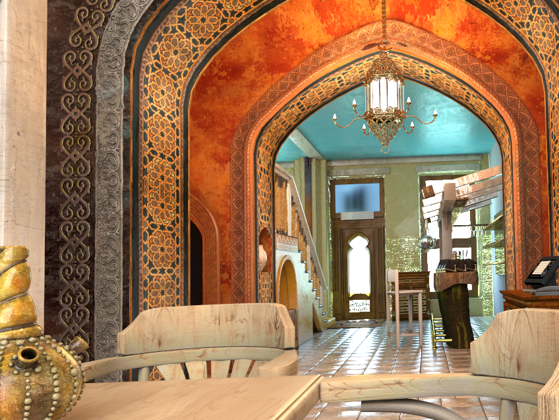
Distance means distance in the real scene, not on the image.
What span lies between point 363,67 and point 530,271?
3.84 meters

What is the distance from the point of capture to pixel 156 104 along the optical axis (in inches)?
215

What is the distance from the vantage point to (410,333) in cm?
960

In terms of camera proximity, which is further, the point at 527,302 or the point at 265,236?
the point at 265,236

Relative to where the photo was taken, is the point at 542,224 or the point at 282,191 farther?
the point at 282,191

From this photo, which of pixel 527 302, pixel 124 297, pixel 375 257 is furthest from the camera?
pixel 375 257

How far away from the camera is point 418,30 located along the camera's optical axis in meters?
7.57

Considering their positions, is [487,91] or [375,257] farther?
[375,257]

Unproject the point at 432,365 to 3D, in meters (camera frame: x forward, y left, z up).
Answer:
(7.18, -2.03, -2.08)

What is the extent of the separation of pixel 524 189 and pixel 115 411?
686cm

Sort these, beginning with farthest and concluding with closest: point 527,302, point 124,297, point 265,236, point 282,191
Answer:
1. point 282,191
2. point 265,236
3. point 124,297
4. point 527,302

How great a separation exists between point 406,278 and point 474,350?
44.1 feet

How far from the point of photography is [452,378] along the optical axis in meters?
1.31

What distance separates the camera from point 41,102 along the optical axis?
2956mm

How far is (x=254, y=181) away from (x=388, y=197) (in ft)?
25.9

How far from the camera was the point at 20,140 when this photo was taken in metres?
2.80

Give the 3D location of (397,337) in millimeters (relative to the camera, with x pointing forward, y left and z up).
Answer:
(9115, -1968, -2117)

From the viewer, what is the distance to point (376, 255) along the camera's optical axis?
15.4 m

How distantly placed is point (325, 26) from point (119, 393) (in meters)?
7.13

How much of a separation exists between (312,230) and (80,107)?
10423 millimetres

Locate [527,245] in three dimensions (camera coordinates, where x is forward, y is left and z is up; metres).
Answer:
(6.99, -3.27, -0.46)

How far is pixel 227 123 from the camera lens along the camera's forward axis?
27.1 ft

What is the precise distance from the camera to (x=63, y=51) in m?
5.21
